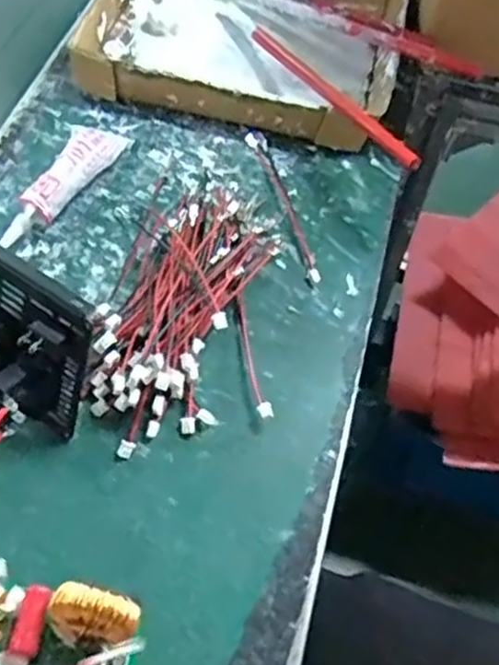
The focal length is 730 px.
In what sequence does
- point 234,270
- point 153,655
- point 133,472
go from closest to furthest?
1. point 153,655
2. point 133,472
3. point 234,270

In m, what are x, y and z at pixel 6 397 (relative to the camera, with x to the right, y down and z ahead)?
(-0.117, 0.031, 0.351)

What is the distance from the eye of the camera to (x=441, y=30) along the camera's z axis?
0.574 metres

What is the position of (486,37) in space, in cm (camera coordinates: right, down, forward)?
(18.1, -22.6, 54.9)

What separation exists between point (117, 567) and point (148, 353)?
0.109m

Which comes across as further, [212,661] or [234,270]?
[234,270]

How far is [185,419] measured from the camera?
15.85 inches

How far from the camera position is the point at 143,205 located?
48.5 centimetres

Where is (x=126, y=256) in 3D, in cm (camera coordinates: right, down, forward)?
(-8.0, -4.9, 46.7)

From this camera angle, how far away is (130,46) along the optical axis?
1.885ft

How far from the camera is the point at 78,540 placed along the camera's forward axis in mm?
372

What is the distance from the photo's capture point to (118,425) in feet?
1.317

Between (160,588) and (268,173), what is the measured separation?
0.936ft

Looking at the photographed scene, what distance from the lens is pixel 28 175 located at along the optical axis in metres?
0.496

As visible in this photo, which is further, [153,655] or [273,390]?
[273,390]

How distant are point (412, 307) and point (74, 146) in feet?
2.193

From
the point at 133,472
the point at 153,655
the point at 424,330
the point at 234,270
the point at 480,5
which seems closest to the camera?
the point at 153,655

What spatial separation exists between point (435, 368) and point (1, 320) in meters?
0.779

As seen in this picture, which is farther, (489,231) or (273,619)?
(489,231)

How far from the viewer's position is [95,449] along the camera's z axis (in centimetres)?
39.6

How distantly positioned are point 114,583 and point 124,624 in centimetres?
4.4

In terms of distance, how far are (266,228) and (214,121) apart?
0.130m

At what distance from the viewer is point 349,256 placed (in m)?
0.478
